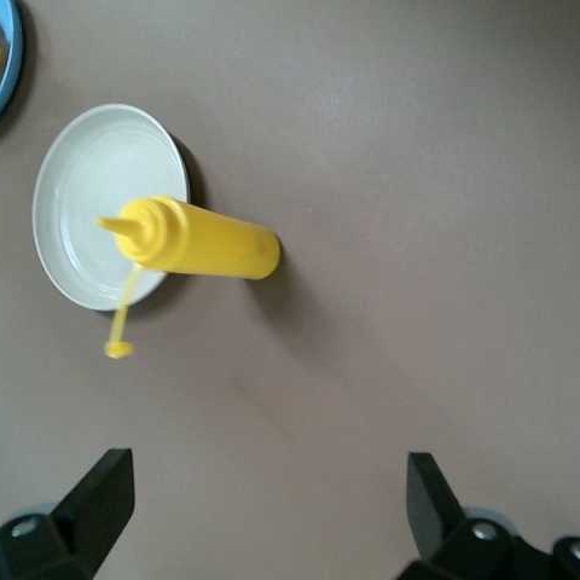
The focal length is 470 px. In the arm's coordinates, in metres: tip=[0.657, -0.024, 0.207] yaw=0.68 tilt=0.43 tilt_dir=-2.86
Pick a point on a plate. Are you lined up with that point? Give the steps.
Plate: at (115, 156)
Going straight down, the gripper lands at: (396, 380)
Gap right in the picture ≈ -0.273 m
Gap up in the picture ≈ 0.211 m
Picture right, in the arm's axes = (cos(yaw), sin(yaw)) = (cos(0.68), sin(0.68)) = (0.778, 0.629)
Picture up, in the arm's axes = (-sin(yaw), cos(yaw)) = (-0.629, 0.778)
Move = gap right × picture right + gap up × picture up = -0.273 × (0.778, 0.629) + 0.211 × (-0.629, 0.778) = (-0.345, -0.008) m
New position = tip + move = (0.657, -0.024) + (-0.345, -0.008) = (0.312, -0.032) m
Distance to move = √((-0.345)² + (-0.008)²) = 0.345 m
Lined up (within 0.02 m)? 0.345 ≥ 0.02, so no
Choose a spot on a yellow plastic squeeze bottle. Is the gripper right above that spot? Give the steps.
Yellow plastic squeeze bottle: at (166, 235)
Going straight down, the gripper lands at: (396, 380)
Gap right in the picture ≈ -0.101 m
Gap up in the picture ≈ 0.099 m
Picture right, in the arm's axes = (cos(yaw), sin(yaw)) = (cos(0.68), sin(0.68)) = (0.778, 0.629)
Picture up, in the arm's axes = (-sin(yaw), cos(yaw)) = (-0.629, 0.778)
Move = gap right × picture right + gap up × picture up = -0.101 × (0.778, 0.629) + 0.099 × (-0.629, 0.778) = (-0.141, 0.013) m
New position = tip + move = (0.657, -0.024) + (-0.141, 0.013) = (0.516, -0.011) m
Distance to move = √((-0.141)² + 0.013²) = 0.142 m
Lined up (within 0.02 m)? 0.142 ≥ 0.02, so no
